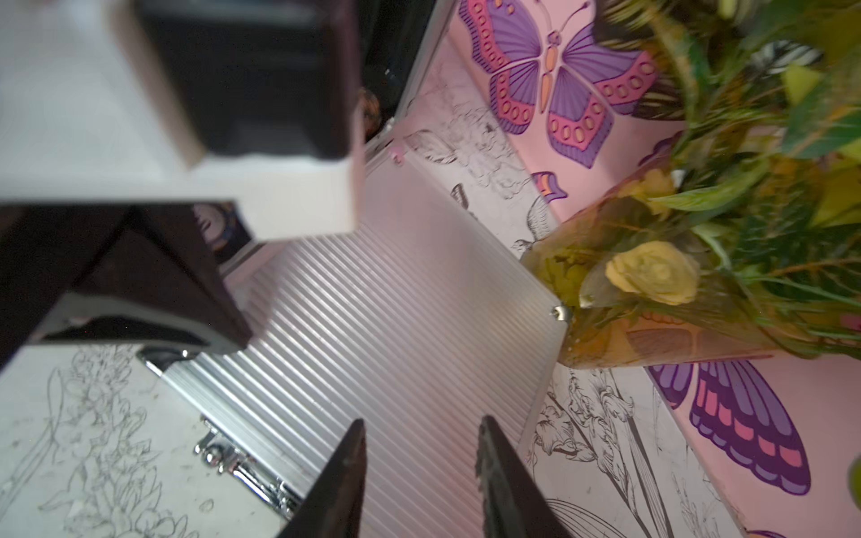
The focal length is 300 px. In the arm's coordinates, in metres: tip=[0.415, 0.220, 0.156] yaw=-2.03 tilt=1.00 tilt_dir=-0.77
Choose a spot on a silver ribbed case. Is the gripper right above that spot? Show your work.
Silver ribbed case: at (408, 327)
Spot straight below the gripper: (357, 432)
Gap right in the picture ≈ 0.028 m
Gap up in the picture ≈ 0.057 m
Picture right, in the arm's axes = (cos(yaw), sin(yaw)) = (cos(-2.03), sin(-2.03)) = (-0.443, -0.896)
Picture up, in the arm's axes = (-sin(yaw), cos(yaw)) = (0.896, -0.443)
Move = gap right × picture right + gap up × picture up = 0.028 × (-0.443, -0.896) + 0.057 × (0.896, -0.443) = (0.039, -0.050) m
Target = tip + move = (0.415, 0.220) + (0.039, -0.050) = (0.454, 0.170) m
Distance to move = √(0.039² + (-0.050)²) = 0.063 m
Lined up (within 0.02 m)? 0.063 ≥ 0.02, so no
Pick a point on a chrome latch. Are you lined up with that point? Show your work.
Chrome latch: at (222, 454)
Spot straight below the gripper: (357, 432)
Gap right in the picture ≈ -0.066 m
Gap up in the picture ≈ -0.011 m
Picture right, in the arm's axes = (cos(yaw), sin(yaw)) = (cos(-2.03), sin(-2.03)) = (-0.443, -0.896)
Picture up, in the arm's axes = (-sin(yaw), cos(yaw)) = (0.896, -0.443)
Move = gap right × picture right + gap up × picture up = -0.066 × (-0.443, -0.896) + (-0.011) × (0.896, -0.443) = (0.019, 0.064) m
Target = tip + move = (0.415, 0.220) + (0.019, 0.064) = (0.434, 0.284) m
Distance to move = √(0.019² + 0.064²) = 0.067 m
Lined up (within 0.02 m)? 0.067 ≥ 0.02, so no
